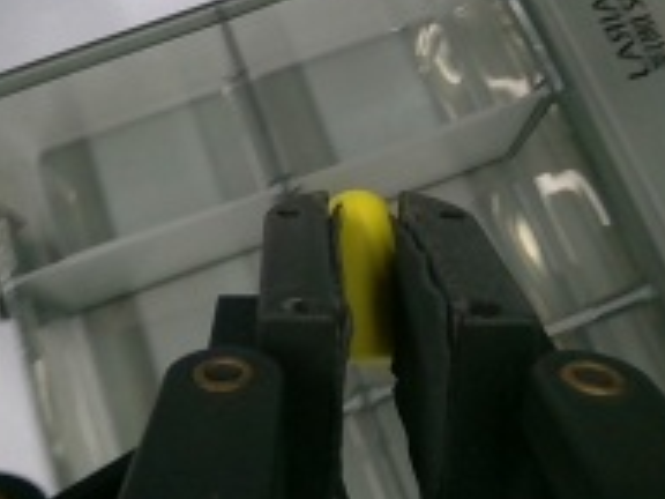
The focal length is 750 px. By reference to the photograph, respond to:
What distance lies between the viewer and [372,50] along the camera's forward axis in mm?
215

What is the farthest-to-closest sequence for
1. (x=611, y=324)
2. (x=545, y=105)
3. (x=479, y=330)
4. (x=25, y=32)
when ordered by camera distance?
(x=25, y=32), (x=611, y=324), (x=545, y=105), (x=479, y=330)

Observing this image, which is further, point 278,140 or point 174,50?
point 278,140

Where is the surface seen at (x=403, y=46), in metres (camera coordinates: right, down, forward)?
(0.020, -0.059, 0.215)

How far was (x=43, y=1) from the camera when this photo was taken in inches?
8.56

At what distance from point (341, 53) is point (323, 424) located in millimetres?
157

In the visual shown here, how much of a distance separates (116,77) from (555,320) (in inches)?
5.02

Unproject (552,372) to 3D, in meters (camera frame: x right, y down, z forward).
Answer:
(0.020, 0.011, 0.071)

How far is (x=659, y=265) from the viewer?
6.37 inches

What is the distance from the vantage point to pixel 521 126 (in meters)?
0.184

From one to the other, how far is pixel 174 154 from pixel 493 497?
6.05 inches

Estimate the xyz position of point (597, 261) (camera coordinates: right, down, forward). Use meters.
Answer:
(0.069, 0.003, 0.201)

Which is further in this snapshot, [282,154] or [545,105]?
[282,154]

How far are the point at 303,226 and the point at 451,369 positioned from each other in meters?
0.028

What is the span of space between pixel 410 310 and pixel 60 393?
137 millimetres

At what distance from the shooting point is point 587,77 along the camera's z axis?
0.643ft

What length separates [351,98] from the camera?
8.33 inches

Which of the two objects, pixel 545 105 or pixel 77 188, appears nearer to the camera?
pixel 545 105

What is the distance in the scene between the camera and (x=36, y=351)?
6.27 inches

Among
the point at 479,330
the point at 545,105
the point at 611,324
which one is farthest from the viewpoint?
the point at 611,324

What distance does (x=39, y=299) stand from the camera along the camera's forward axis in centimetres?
17.0

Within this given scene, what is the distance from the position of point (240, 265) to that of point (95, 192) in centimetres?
4.6

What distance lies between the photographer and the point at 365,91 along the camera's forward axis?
212mm
